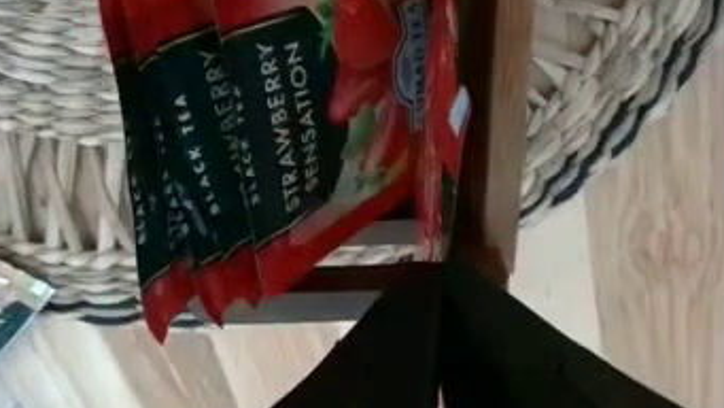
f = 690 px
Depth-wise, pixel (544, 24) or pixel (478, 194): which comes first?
Pixel (478, 194)
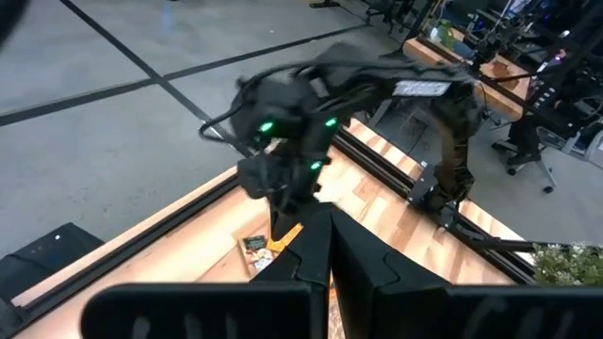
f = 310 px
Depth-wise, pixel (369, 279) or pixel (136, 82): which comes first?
Pixel (369, 279)
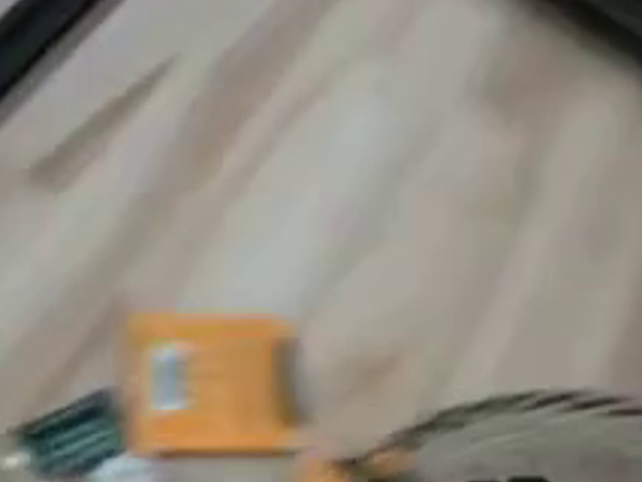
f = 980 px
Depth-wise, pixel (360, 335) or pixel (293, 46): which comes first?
Pixel (360, 335)
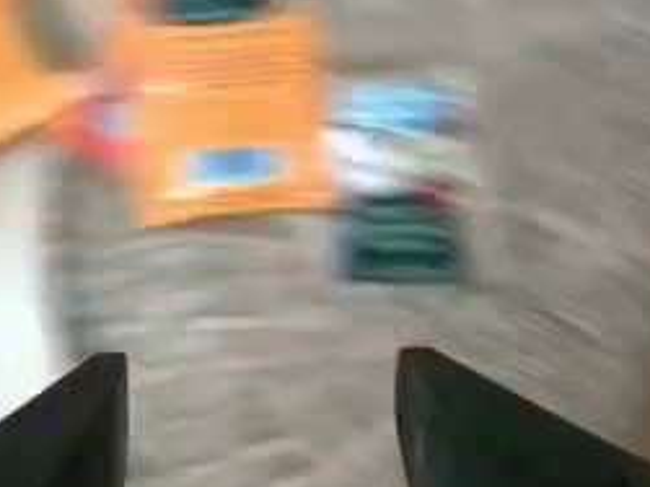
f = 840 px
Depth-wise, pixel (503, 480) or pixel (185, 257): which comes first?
Pixel (503, 480)
